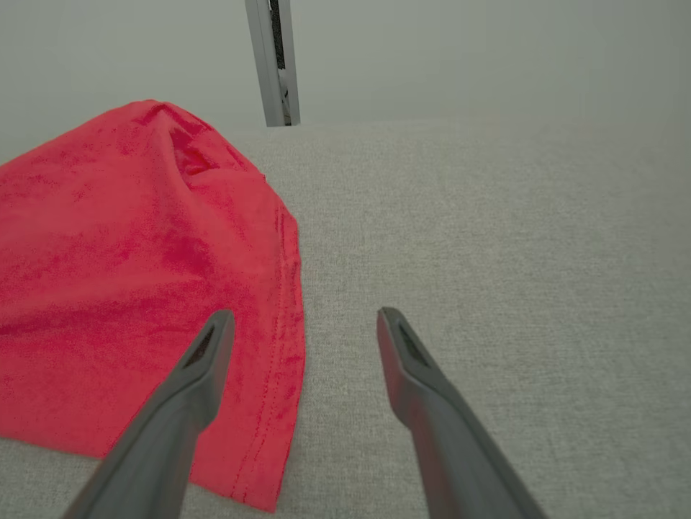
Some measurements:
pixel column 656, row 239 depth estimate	25.5 centimetres
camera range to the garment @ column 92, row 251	21.3 centimetres
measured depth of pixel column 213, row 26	56.4 centimetres
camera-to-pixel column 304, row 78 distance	63.4 centimetres
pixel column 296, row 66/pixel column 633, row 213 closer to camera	pixel column 633, row 213
